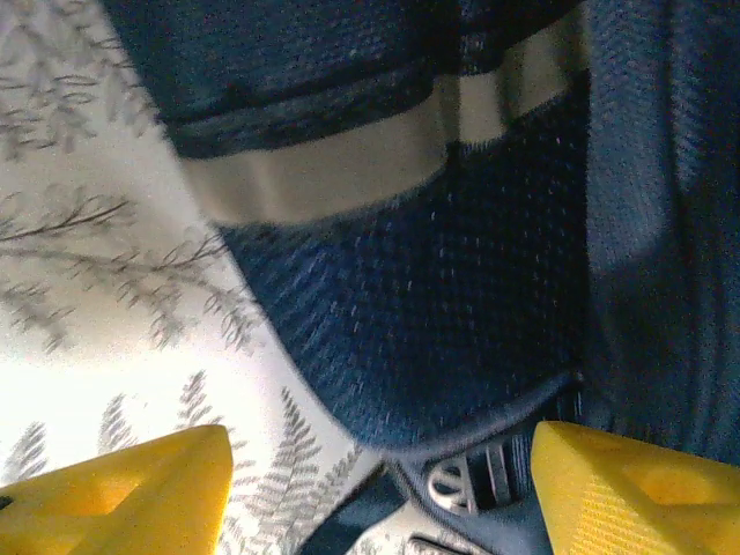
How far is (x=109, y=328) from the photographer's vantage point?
10.6 cm

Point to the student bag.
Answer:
(439, 325)

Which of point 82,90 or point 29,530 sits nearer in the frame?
point 29,530

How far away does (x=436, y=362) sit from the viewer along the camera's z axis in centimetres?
9.2

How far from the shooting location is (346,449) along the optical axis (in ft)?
0.557

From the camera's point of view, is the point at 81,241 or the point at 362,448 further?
the point at 362,448

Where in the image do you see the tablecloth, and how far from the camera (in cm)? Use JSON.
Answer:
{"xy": [81, 383], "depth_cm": 10.7}

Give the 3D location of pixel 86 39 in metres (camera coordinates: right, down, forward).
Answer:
(-0.054, -0.044, 0.083)

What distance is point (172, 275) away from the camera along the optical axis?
0.109 m

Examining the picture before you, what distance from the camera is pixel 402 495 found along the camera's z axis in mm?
199

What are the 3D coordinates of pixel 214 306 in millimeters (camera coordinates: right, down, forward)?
(-42, 8, 118)

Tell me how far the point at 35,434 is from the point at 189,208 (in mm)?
65

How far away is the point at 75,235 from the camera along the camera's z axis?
9.4cm

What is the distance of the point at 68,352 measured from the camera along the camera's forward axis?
103mm

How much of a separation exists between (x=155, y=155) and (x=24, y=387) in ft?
0.199

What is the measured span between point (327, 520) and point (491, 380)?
12.2 centimetres

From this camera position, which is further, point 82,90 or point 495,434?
point 495,434

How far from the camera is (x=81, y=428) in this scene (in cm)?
11.2

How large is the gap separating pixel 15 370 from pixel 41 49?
67 millimetres
